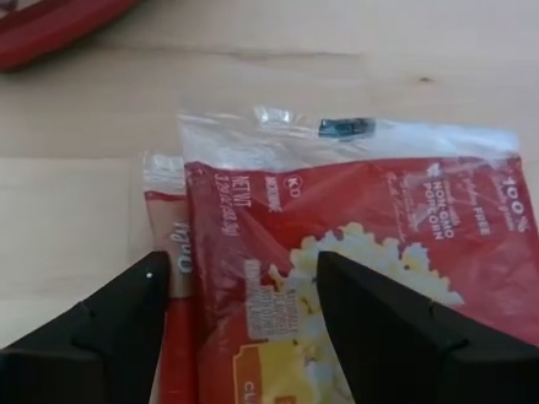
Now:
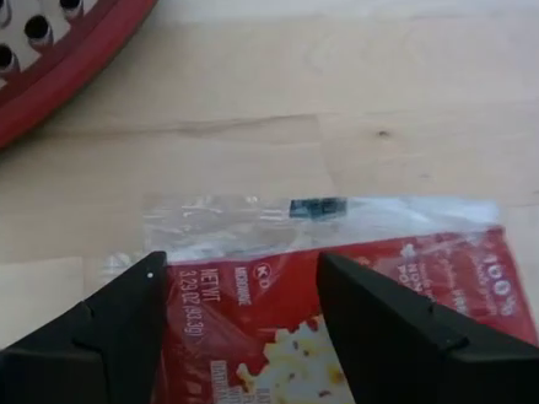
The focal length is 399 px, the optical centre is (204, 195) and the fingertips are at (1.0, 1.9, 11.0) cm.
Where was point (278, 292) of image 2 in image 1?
[307, 202]
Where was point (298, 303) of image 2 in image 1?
[326, 214]
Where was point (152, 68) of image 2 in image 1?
out of view
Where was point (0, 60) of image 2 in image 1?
out of view
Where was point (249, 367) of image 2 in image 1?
[279, 269]
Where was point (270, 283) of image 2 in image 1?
[300, 192]
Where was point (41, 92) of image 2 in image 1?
out of view
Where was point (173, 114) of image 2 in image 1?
[224, 38]
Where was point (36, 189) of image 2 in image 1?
[88, 93]
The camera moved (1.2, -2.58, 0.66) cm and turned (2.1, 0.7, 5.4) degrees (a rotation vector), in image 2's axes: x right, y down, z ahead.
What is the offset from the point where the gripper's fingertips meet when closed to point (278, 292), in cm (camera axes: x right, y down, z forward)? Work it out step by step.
In image 1: (307, 202)
Lens distortion: small
With the camera's turn undone = (307, 202) rotated by (-2.1, -0.7, -5.4) degrees = (303, 207)
Disparity in y = 207 - 292 = -85 px
Pixels from centre = 207 - 195 = 12 px
Depth = (focal length × move down - pixels from centre × move ahead) / disparity = (399 × (-2.58) - 12 × 0.66) / (-85) = (-1029.42 - 7.92) / (-85) = -1037.34 / (-85) = 12.2 cm
Right of the camera = (x - centre x) × depth / focal length = (278 - 204) × 12.2 / 399 = 2.3 cm
Down from the camera = (y - centre y) × depth / focal length = (292 - 195) × 12.2 / 399 = 3.0 cm
From the fingertips = (right, down, depth) - fingertips = (2.3, 3.0, 12.2) - (1.0, 1.9, 11.0) = (1.3, 1.1, 1.2) cm
Would the fingertips close on that exact spot? maybe
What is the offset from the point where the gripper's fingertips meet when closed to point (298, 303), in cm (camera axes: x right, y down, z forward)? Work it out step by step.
In image 1: (326, 214)
Lens distortion: small
With the camera's turn undone = (326, 214) rotated by (-2.1, -0.7, -5.4) degrees = (323, 217)
Disparity in y = 217 - 303 = -86 px
Pixels from centre = 217 - 195 = 22 px
Depth = (focal length × move down - pixels from centre × move ahead) / disparity = (399 × (-2.58) - 22 × 0.66) / (-86) = (-1029.42 - 14.52) / (-86) = -1043.94 / (-86) = 12.1 cm
Right of the camera = (x - centre x) × depth / focal length = (298 - 204) × 12.1 / 399 = 2.9 cm
Down from the camera = (y - centre y) × depth / focal length = (303 - 195) × 12.1 / 399 = 3.3 cm
From the fingertips = (right, down, depth) - fingertips = (2.9, 3.3, 12.1) - (1.0, 1.9, 11.0) = (1.9, 1.4, 1.1) cm
Would the fingertips close on that exact spot? maybe
